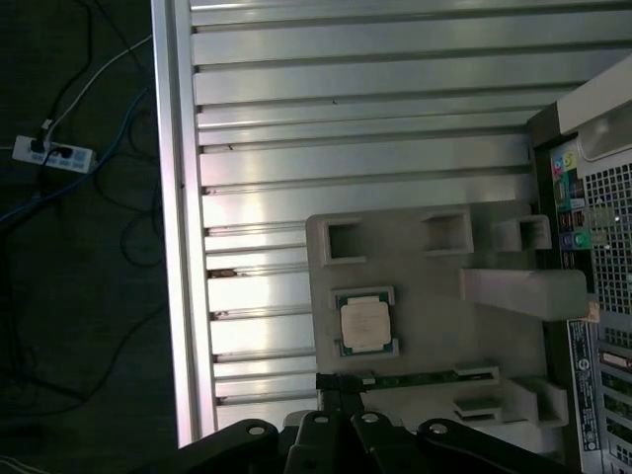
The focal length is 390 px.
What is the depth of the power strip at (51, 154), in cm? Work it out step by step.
Physical span ≈ 23.7 cm
Edge pixels: (13, 147), (92, 162)
Apparent span = sqrt((92 - 13)^2 + (162 - 147)^2) = 80 px
Distance from the camera = focal length * physical span / apparent span = 390 * 23.7 / 80 = 115.5 cm
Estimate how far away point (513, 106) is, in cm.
38.3
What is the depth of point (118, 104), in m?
1.20
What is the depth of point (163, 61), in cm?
37.3
